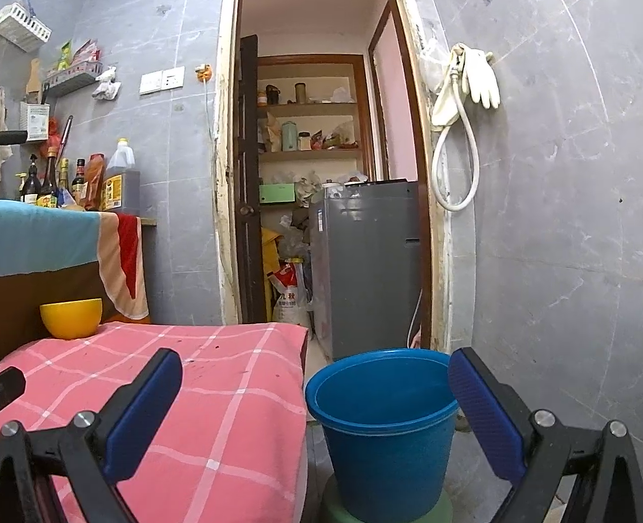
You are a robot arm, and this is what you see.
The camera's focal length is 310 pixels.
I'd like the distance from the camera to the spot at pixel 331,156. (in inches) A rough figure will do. ~88in
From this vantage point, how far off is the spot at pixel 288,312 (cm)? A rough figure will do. ~185cm
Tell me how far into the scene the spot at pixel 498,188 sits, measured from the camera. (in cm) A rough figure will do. ~81cm
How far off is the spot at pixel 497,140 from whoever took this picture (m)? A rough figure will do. ~0.77m
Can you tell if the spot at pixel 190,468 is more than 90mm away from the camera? yes
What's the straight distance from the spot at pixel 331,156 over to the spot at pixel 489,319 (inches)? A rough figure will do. ~68in
